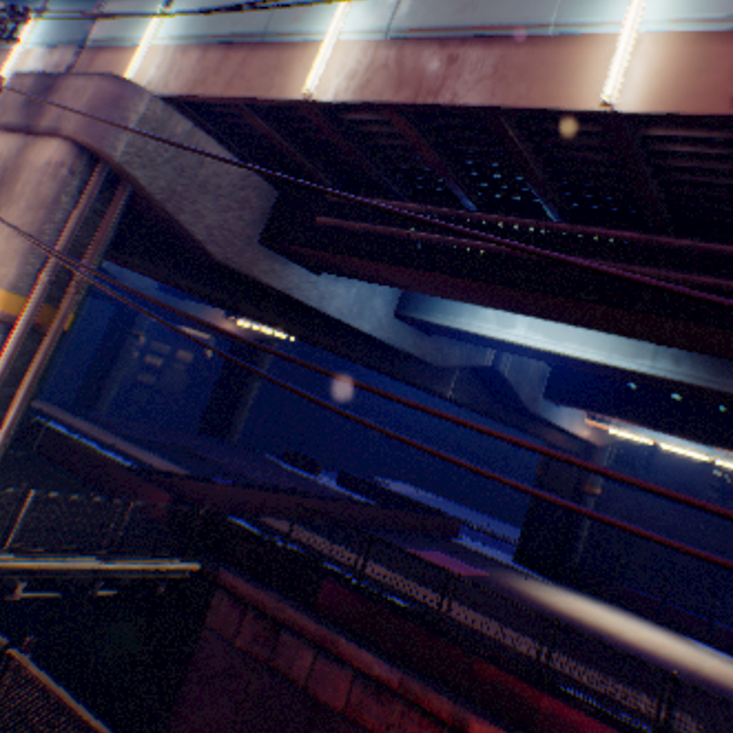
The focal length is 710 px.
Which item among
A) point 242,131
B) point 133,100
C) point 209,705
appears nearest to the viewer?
point 133,100

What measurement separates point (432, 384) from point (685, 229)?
599 inches

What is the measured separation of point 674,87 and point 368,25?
205 inches

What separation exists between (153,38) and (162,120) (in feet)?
6.56

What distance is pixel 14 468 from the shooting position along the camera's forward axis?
24136 mm

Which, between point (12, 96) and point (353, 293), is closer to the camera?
point (12, 96)

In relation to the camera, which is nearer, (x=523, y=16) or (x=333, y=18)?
(x=523, y=16)

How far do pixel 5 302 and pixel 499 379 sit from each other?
57.4 feet

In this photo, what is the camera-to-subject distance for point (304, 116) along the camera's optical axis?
40.1ft

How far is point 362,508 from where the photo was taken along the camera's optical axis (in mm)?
34186

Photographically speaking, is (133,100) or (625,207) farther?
(133,100)

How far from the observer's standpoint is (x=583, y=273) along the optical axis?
11.2m

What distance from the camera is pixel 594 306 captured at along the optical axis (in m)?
11.2

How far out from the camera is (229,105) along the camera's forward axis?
531 inches

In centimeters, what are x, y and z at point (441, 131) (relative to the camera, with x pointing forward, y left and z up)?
(1078, -119, 376)

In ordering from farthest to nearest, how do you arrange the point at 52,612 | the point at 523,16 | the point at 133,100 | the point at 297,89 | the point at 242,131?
the point at 52,612 → the point at 242,131 → the point at 133,100 → the point at 297,89 → the point at 523,16

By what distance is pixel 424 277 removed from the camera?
13.8 m

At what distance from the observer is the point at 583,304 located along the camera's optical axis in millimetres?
11290

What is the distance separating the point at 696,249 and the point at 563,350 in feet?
23.5

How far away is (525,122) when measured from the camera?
945 centimetres

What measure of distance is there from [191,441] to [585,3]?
39.2 metres

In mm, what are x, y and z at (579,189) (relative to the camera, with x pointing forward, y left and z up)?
(10720, -3403, 2853)

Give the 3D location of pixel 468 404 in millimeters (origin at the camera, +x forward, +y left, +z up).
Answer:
(27265, -3948, -1251)
